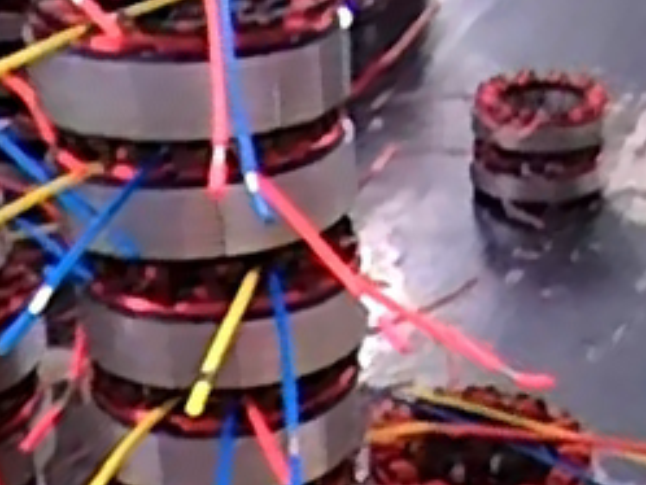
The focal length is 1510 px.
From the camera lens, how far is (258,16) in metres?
0.407

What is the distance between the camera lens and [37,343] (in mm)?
552

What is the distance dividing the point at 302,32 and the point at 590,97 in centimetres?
52.6

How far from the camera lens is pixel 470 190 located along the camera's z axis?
0.937 meters

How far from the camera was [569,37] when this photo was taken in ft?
4.086

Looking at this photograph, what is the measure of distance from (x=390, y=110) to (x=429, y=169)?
0.115 m

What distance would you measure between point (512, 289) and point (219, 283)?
1.403 ft

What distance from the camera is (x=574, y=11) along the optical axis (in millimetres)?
1284

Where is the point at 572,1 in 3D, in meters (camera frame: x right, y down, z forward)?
(0.214, -0.208, 1.303)

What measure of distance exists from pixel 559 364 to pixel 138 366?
0.364m

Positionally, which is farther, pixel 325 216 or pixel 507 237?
pixel 507 237

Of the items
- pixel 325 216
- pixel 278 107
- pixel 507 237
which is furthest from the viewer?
pixel 507 237

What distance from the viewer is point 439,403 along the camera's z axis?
1.906ft

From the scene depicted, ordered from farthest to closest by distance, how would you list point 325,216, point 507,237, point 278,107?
point 507,237 > point 325,216 > point 278,107

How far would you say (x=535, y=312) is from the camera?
810 millimetres

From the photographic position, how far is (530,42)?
48.45 inches

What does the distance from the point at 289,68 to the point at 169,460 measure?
0.124m

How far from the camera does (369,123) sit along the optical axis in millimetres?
1073

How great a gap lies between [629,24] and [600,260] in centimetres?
47.7

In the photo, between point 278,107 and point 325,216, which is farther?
point 325,216

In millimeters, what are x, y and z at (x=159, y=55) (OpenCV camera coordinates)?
(-42, -48, 400)

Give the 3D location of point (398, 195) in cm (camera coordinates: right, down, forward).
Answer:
(4.8, -2.9, 95.8)
